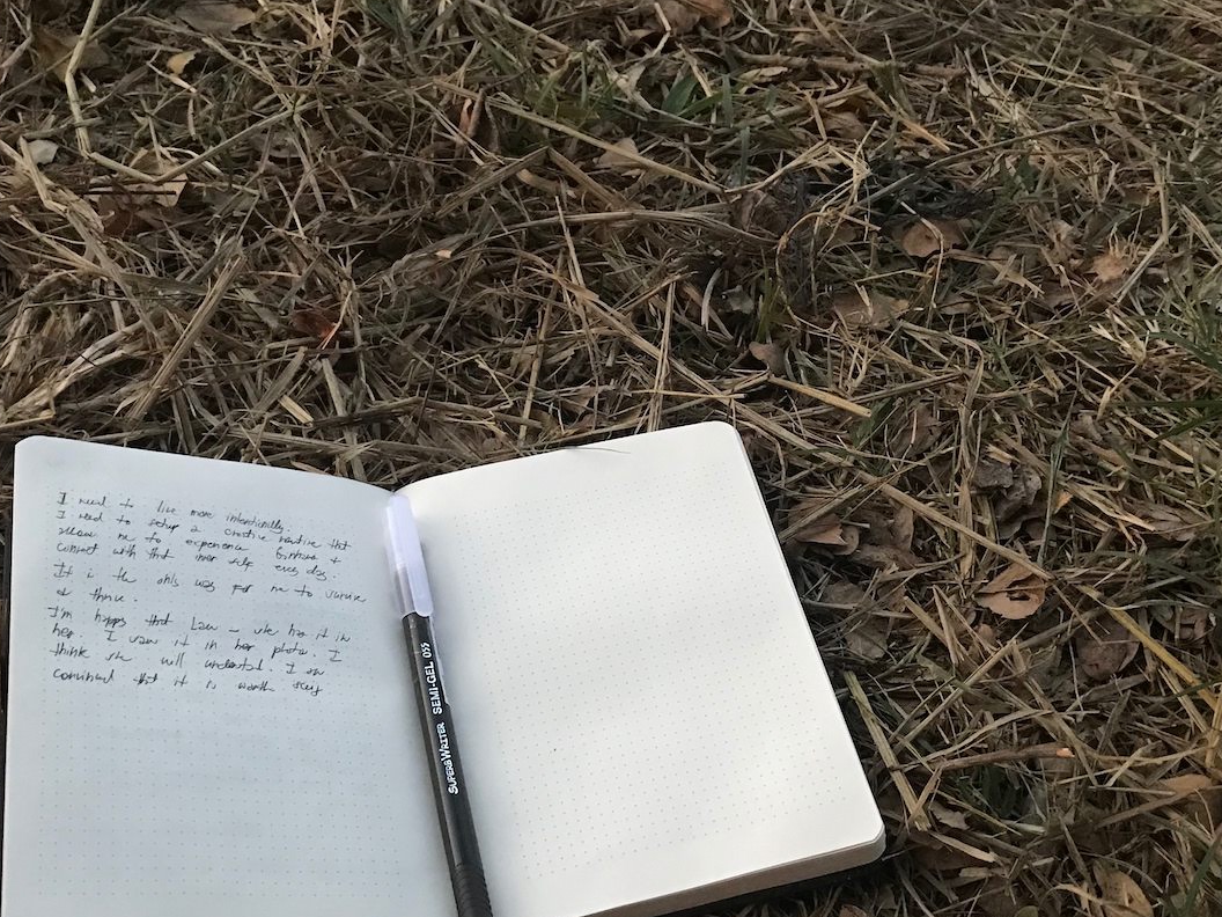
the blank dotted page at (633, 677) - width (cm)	8.4
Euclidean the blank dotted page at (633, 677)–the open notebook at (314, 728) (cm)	7.4
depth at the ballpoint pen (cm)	41.4
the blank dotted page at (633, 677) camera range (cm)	43.9
